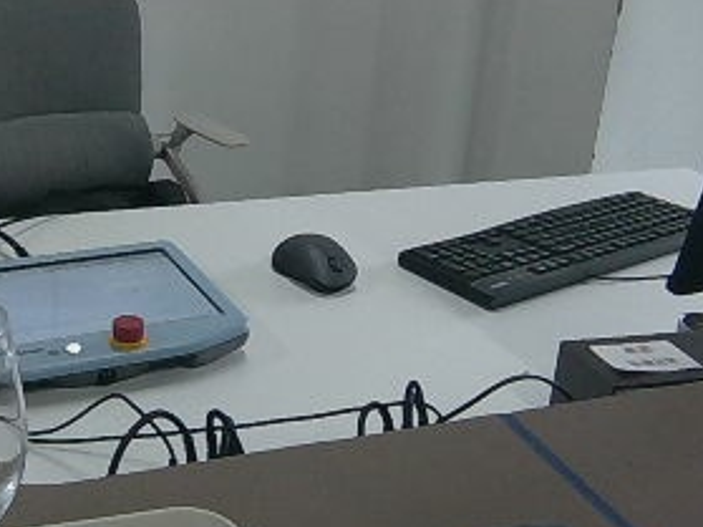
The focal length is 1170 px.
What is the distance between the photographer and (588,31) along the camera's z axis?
7.989 feet

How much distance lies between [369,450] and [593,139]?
1786 millimetres

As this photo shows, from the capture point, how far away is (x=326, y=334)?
117.3 centimetres

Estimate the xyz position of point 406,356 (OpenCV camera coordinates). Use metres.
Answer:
(0.052, 0.089, 1.146)

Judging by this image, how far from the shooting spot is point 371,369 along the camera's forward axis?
1110 mm

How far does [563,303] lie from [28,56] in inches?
49.49

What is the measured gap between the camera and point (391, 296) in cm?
127.6

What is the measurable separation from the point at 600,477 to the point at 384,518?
15.8cm

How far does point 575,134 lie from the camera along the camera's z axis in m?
2.490

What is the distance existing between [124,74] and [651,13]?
1.067m

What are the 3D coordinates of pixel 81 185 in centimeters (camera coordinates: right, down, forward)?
(-50.9, -14.7, 217.7)

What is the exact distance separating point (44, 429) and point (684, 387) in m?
0.499

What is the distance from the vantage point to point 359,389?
1.071 meters

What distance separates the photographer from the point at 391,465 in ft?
2.507

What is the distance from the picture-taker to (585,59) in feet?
8.035

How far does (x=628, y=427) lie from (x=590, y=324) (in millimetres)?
420

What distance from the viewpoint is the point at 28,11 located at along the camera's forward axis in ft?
6.964

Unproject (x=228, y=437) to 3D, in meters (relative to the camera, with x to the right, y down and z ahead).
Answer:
(-0.085, 0.120, 0.811)
